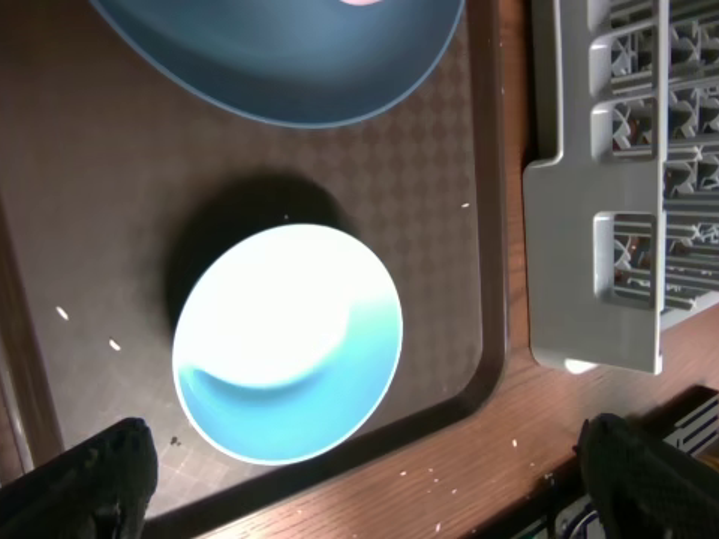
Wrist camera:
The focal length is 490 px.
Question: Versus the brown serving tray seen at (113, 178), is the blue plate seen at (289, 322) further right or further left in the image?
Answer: right

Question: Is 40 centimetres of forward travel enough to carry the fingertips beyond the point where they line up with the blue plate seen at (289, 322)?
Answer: yes

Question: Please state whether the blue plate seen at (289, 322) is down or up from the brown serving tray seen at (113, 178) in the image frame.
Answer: down

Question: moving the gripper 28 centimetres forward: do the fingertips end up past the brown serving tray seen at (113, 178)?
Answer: yes

